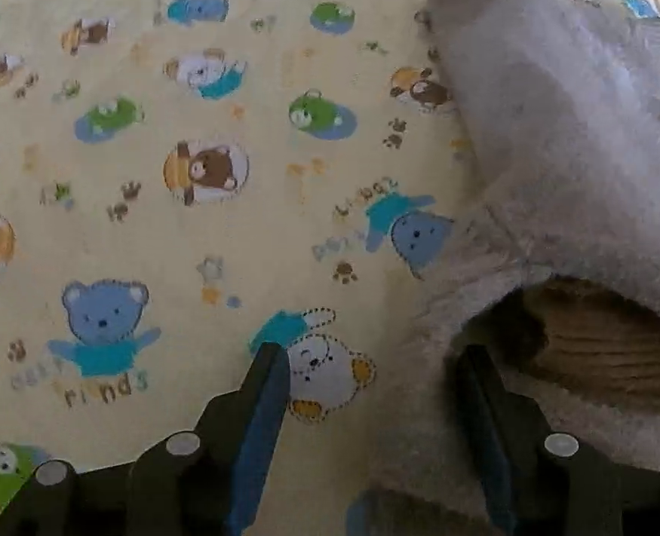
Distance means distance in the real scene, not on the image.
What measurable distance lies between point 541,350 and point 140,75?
18.4 cm

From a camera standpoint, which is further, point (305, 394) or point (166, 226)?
point (166, 226)

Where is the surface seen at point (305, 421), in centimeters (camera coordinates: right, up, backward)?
(-0.7, -4.1, -12.1)

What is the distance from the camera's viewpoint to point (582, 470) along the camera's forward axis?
0.217ft

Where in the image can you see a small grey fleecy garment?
(646, 181)

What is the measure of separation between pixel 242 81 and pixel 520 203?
0.406 feet

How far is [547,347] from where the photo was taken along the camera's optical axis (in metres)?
0.109

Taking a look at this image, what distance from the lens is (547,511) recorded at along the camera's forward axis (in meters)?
0.063

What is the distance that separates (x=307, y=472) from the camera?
0.372 ft

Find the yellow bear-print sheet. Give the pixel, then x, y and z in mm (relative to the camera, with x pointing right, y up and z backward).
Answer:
[118, 151], at (-79, 42, -157)

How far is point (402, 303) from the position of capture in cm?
14.2

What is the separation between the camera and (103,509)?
0.069 meters

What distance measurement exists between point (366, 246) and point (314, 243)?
1.7 cm

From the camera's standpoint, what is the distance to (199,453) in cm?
7.9

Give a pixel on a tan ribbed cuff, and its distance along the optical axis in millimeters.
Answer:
[609, 355], 107 millimeters

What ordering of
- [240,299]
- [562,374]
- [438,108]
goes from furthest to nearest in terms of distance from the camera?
1. [438,108]
2. [240,299]
3. [562,374]

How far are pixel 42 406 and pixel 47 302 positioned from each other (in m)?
0.033

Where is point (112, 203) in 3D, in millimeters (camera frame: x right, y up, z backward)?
(-75, 21, -146)

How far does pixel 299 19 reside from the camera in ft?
0.670

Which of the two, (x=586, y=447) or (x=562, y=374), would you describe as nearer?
(x=586, y=447)
